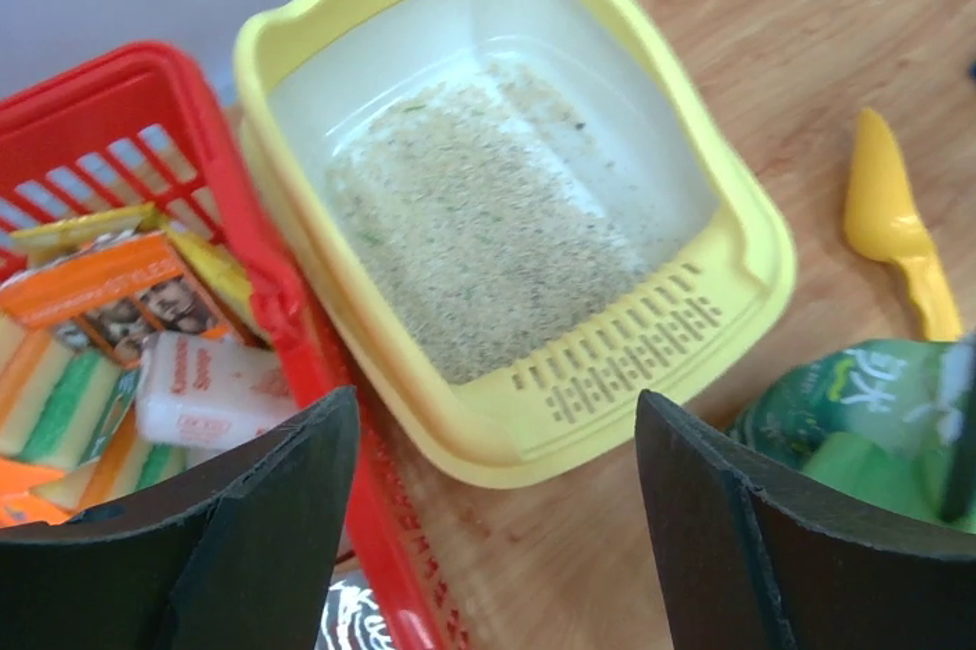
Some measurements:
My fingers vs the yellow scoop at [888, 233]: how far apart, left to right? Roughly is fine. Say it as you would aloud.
right by twenty-eight centimetres

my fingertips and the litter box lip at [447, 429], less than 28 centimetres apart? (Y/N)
Y

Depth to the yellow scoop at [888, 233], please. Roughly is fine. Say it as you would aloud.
forty-three centimetres

